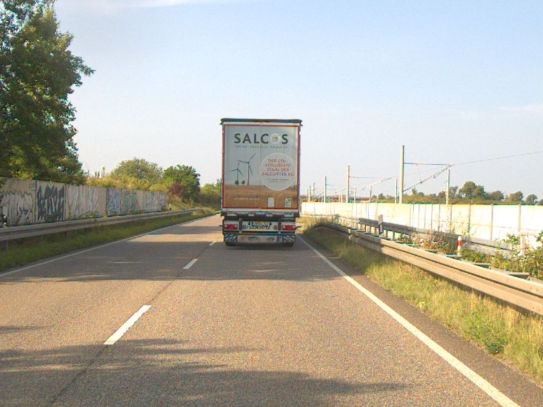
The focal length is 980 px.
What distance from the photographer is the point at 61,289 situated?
16528 mm

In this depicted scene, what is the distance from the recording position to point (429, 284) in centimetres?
1645

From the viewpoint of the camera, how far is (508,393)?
795 cm

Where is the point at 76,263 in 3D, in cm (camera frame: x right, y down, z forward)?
(-468, 139, 2353)

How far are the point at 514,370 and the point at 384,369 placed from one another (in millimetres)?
1175

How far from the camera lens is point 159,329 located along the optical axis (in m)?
11.6

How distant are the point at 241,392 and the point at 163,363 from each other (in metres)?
1.59

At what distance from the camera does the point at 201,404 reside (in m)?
7.42

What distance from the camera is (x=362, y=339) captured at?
11.0 m

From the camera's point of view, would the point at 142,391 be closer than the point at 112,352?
Yes

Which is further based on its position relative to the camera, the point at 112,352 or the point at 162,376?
the point at 112,352

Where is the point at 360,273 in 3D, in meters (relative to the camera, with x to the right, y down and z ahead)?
(1.98, 1.47, 21.68)

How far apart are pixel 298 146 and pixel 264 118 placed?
1393mm

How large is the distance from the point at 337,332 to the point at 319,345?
3.96 ft

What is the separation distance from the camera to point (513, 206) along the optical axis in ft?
145

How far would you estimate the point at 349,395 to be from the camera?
779 cm

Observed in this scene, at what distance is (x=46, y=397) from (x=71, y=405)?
35 centimetres

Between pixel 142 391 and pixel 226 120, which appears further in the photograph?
pixel 226 120

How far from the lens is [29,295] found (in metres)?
15.4

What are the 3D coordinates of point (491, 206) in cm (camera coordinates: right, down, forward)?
(1087, 14, 4835)

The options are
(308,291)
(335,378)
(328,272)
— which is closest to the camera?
(335,378)

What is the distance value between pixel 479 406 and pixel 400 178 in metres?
72.7

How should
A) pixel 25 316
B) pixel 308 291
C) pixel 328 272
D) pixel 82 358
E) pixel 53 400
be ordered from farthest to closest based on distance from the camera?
pixel 328 272
pixel 308 291
pixel 25 316
pixel 82 358
pixel 53 400
